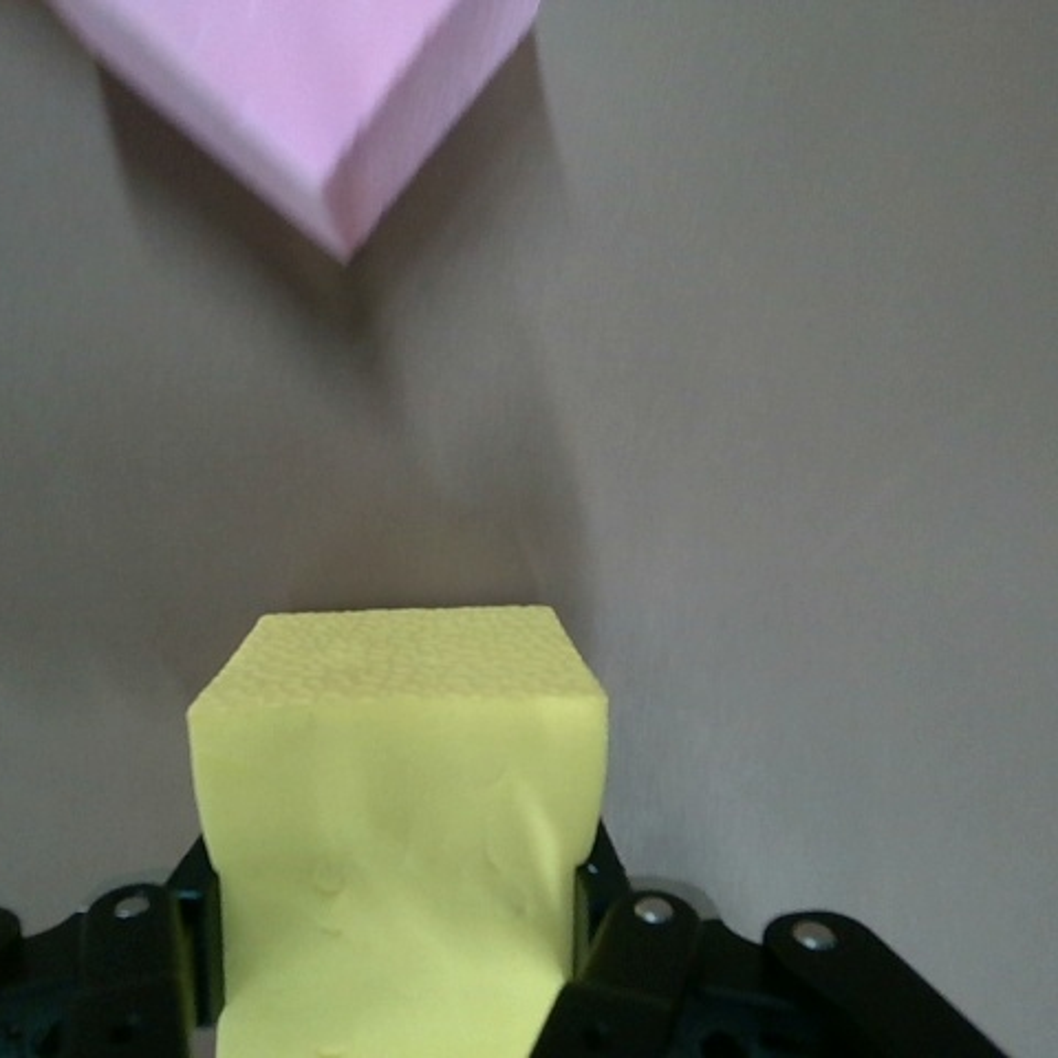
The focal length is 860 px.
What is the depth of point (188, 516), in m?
0.178
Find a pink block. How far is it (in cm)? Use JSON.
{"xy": [322, 100], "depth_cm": 11.3}
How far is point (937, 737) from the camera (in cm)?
19.7
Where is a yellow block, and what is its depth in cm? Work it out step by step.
Location: (402, 761)
Endpoints: (203, 832), (594, 832)
Span in pixels = 594 - 203 = 391 px
Actual span ~ 5.6 cm
Distance = focal length * actual span / span in pixels = 860 * 5.6 / 391 = 12.3 cm
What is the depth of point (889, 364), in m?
0.184
